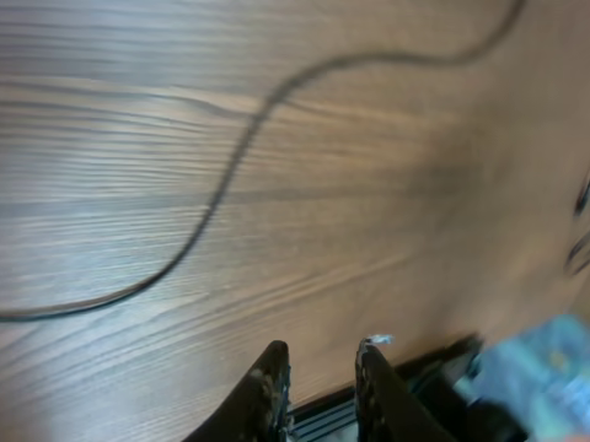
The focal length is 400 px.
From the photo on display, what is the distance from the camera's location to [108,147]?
0.26 metres

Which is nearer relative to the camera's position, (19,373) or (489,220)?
(19,373)

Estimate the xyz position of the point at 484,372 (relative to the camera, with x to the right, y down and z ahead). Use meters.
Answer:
(0.571, 0.457, 1.152)

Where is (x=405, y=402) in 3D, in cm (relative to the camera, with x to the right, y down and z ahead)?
(1.8, 3.0, 6.4)

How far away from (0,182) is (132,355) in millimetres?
167

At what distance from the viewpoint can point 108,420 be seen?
0.35 m

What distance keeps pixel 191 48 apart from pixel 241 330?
0.819 feet

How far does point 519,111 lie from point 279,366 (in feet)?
1.55

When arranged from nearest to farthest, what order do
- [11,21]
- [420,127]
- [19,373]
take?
[11,21], [19,373], [420,127]

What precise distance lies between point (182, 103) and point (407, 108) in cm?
20.1

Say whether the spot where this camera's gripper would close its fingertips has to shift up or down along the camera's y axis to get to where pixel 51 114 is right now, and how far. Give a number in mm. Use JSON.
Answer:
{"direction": "up", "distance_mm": 93}

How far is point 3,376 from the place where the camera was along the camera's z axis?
290 millimetres

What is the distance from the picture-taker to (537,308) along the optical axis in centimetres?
77.8

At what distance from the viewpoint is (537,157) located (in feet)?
1.68

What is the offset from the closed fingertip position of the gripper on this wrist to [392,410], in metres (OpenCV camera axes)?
(0.008, -0.004, -0.033)

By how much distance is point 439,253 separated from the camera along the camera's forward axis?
49.6 cm

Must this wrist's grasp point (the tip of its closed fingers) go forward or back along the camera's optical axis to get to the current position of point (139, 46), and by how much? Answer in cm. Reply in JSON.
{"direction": "forward", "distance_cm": 14.2}

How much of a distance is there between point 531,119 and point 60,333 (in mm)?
528

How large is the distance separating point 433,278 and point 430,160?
0.18 meters

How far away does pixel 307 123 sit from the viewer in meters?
0.32

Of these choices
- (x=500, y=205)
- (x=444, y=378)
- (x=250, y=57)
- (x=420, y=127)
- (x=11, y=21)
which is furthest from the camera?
(x=444, y=378)

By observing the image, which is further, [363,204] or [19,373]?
[363,204]

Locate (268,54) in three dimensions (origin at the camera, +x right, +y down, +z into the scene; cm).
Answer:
(-1.8, -11.4, 27.6)

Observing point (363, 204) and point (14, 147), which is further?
point (363, 204)

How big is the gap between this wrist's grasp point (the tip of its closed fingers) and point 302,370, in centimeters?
39.4

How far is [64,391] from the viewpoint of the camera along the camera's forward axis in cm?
32.0

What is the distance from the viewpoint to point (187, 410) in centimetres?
39.7
